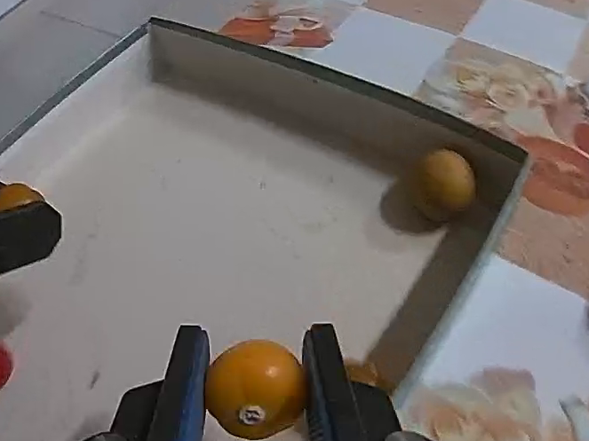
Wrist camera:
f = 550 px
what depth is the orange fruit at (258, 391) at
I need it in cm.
10.3 centimeters
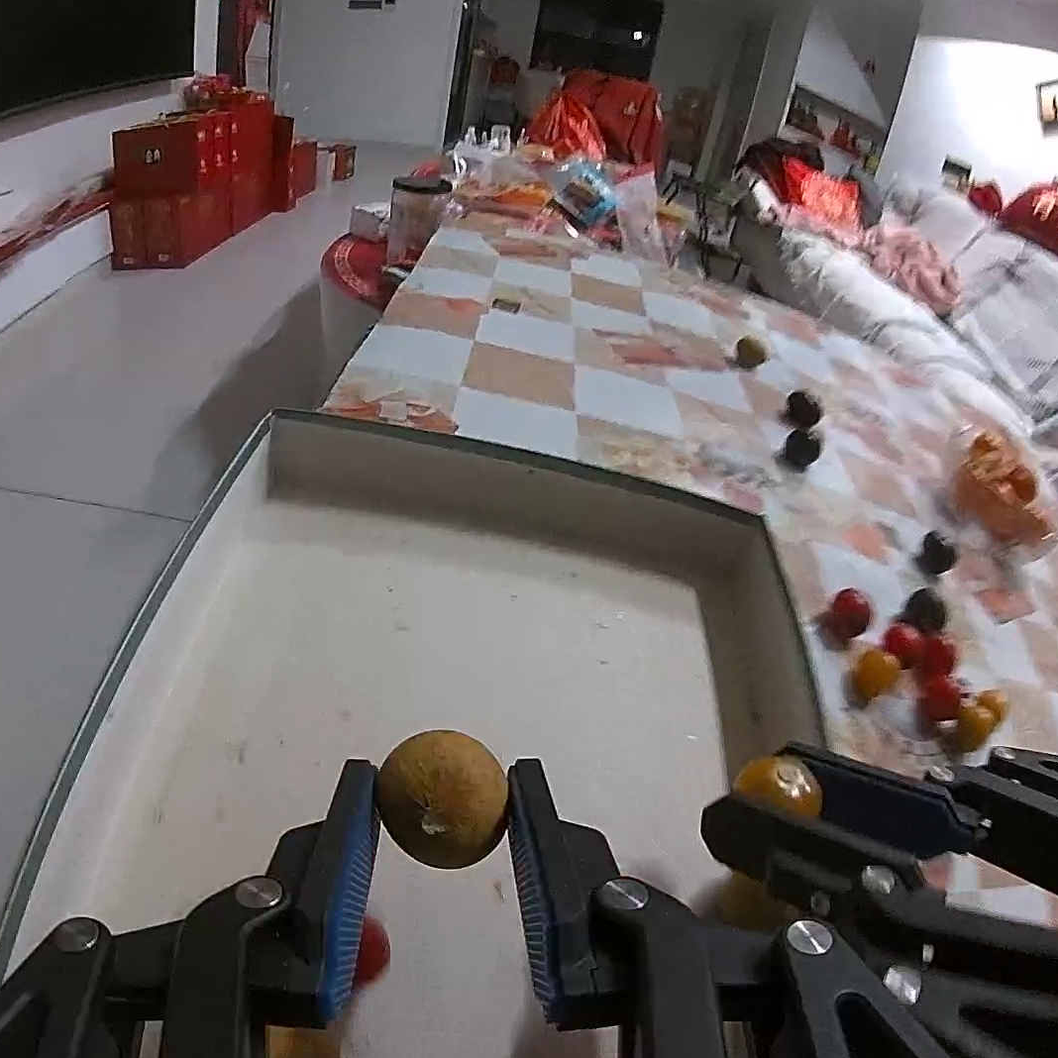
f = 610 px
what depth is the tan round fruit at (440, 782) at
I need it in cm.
10.5 centimeters
